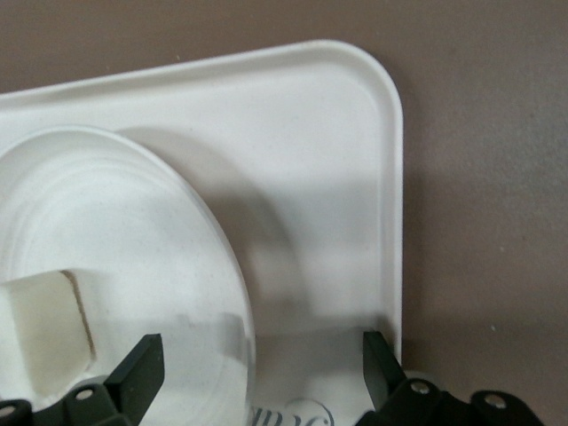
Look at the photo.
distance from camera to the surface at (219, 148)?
16.1 centimeters
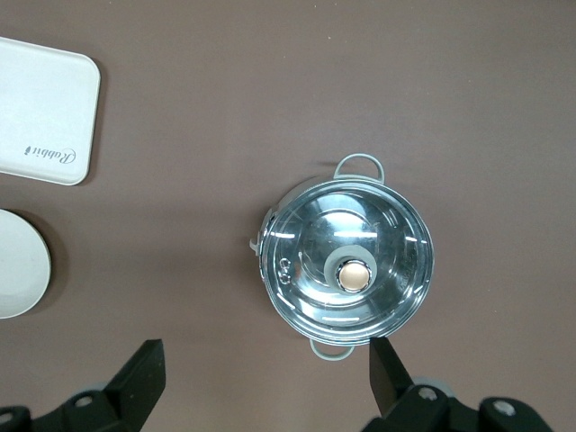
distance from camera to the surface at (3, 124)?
58.8 centimeters
